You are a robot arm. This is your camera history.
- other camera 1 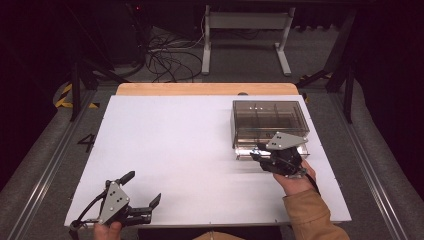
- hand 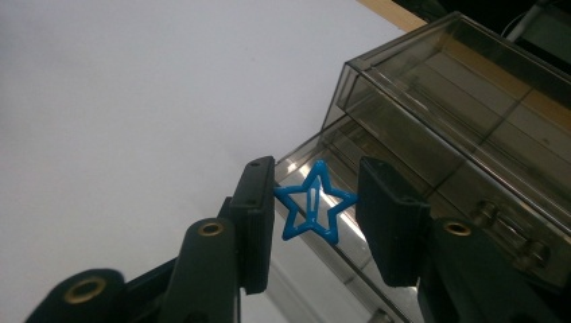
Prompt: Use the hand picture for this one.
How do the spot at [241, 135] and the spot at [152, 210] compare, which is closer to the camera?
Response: The spot at [152, 210]

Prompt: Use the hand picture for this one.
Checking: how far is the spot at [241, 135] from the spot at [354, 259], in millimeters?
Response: 134 mm

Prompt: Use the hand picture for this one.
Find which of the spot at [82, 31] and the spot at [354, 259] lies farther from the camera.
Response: The spot at [82, 31]

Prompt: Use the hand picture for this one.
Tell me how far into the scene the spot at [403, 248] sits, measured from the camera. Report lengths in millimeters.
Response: 74 mm

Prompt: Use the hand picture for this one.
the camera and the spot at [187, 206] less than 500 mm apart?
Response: Yep

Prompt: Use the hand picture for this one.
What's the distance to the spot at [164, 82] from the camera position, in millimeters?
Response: 275 mm

